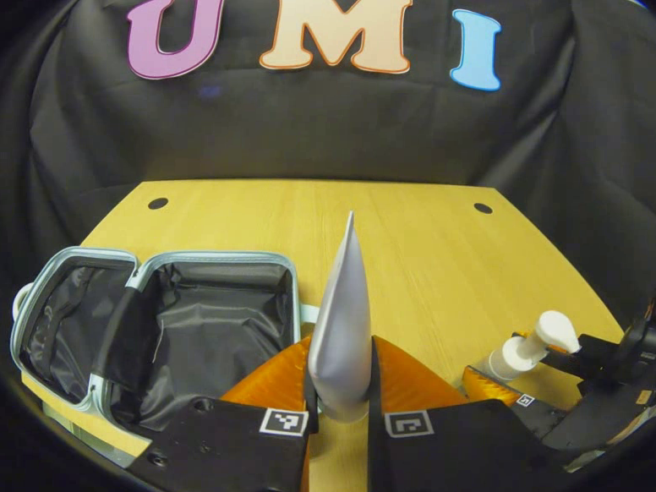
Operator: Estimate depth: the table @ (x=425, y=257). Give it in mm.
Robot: 474
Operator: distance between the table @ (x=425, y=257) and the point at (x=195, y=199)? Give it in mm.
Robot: 546
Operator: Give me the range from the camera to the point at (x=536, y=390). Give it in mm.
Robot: 241
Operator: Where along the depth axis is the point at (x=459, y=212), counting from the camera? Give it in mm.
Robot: 610
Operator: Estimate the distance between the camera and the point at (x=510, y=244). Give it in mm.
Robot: 510
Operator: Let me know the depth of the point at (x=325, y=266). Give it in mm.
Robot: 449
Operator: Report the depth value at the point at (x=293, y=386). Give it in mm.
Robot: 91
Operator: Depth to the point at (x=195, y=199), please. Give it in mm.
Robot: 605
